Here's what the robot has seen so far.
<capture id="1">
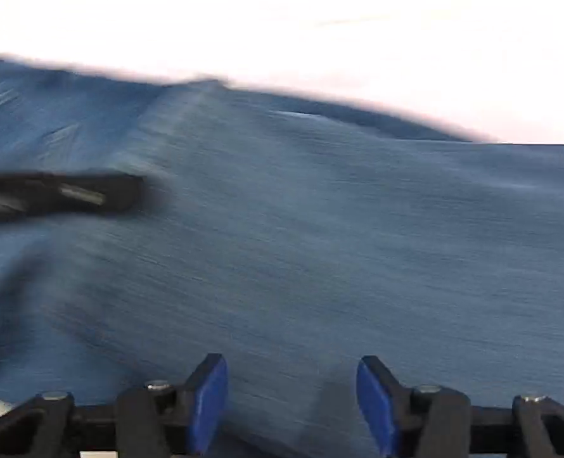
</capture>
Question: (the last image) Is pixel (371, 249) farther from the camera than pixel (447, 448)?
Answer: yes

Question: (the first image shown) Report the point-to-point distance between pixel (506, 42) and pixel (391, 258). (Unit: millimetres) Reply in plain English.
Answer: Roughly 239 mm in a straight line.

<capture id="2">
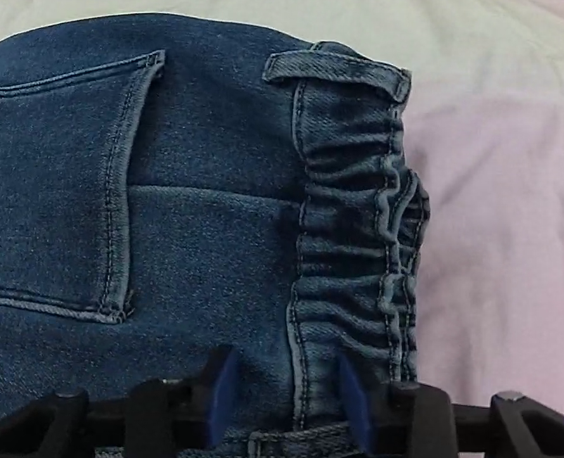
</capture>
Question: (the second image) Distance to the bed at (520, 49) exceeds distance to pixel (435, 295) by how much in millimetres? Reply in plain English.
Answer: Estimated 116 mm.

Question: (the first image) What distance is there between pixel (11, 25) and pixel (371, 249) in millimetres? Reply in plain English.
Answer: Roughly 599 mm in a straight line.

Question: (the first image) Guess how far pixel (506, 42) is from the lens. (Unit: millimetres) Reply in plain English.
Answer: It's roughly 339 mm from the lens.

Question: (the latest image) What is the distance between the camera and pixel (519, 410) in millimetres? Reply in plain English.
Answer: 78 mm.

